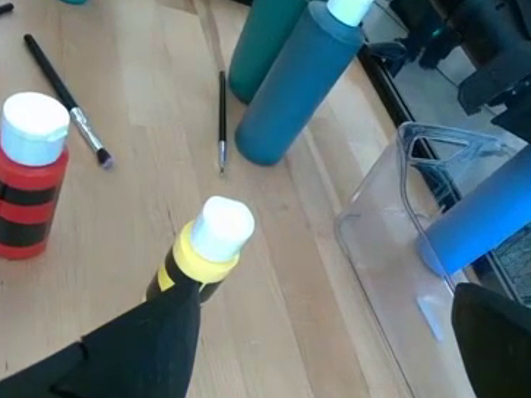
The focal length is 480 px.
L/R of the yellow bottle at x=205, y=248 w.r.t. gripper = left
the yellow bottle at x=205, y=248 offset from the fingertips along pointing direction (centimetres) = 11.7
